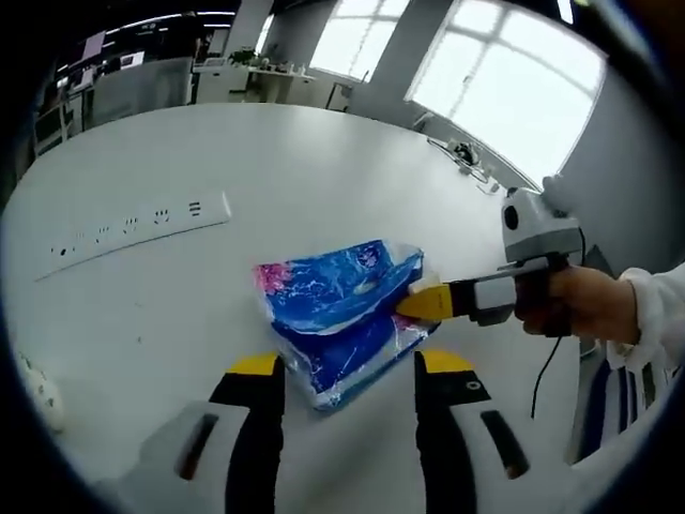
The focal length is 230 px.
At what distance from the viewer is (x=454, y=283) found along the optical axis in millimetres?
158

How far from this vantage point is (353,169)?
40.6cm

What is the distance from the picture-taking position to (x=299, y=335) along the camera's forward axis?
133 mm

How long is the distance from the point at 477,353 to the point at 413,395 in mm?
104

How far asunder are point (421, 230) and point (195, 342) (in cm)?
32.1

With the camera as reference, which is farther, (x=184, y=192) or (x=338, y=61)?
(x=338, y=61)

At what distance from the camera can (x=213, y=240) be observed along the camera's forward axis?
19.0cm

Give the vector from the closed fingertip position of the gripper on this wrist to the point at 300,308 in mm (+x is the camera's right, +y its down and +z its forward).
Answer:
(-32, -14, 24)

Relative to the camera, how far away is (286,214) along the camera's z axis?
0.825ft

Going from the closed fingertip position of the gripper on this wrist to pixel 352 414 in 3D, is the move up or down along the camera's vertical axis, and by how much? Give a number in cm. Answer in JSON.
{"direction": "down", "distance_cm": 6.3}

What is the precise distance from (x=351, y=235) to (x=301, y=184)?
0.112 metres

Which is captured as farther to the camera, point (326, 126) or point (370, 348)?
point (326, 126)

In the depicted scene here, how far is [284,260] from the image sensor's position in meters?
0.207

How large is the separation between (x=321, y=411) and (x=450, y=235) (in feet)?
1.108

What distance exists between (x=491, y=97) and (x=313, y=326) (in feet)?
7.743

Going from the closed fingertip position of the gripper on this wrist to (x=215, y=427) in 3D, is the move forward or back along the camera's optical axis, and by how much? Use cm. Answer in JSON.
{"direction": "back", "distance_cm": 8.4}

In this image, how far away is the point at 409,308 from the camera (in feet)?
0.570

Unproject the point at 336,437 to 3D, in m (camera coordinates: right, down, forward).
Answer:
(-0.009, 0.123, 0.116)

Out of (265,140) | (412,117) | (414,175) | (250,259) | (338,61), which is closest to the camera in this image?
(250,259)

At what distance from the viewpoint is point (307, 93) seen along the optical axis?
2.461 m

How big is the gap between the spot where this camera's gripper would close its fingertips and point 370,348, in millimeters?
35

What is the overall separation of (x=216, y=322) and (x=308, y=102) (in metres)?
3.290

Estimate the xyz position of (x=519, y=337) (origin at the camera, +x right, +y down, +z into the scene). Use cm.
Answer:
(25.1, 12.2, 24.9)

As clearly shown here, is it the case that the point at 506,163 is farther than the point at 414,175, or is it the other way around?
the point at 506,163

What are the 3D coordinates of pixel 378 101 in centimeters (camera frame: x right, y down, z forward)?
(33.1, -182.5, 221.8)

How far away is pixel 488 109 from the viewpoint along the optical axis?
147.2cm

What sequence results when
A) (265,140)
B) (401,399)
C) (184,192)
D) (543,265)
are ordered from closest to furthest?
1. (543,265)
2. (401,399)
3. (184,192)
4. (265,140)
